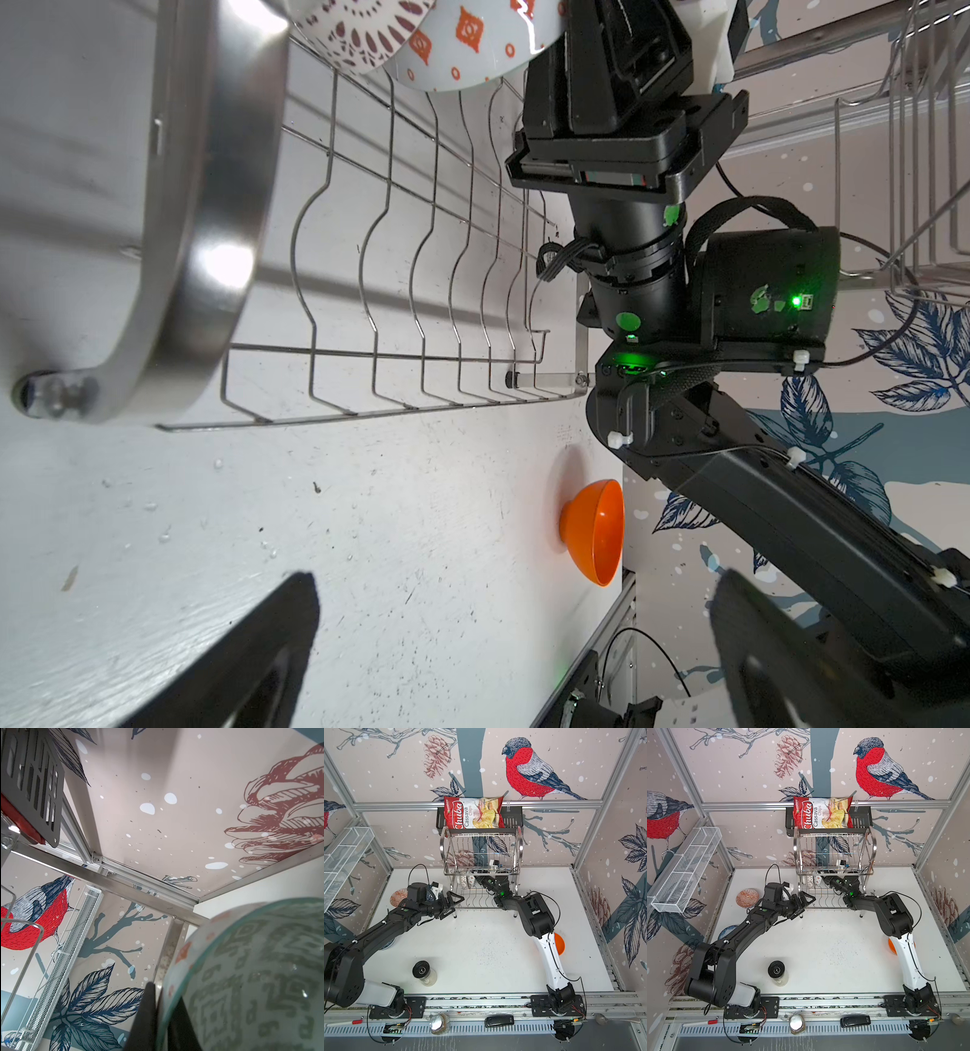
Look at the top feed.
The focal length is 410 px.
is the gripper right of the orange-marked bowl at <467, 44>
Yes

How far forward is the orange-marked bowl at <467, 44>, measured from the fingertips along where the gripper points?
Estimated 12.9 cm.

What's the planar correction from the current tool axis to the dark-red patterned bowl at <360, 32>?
Jog 5.1 cm left and 11.8 cm up.

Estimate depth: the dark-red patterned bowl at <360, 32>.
The camera is 14.2 cm from the dark-red patterned bowl at <360, 32>.

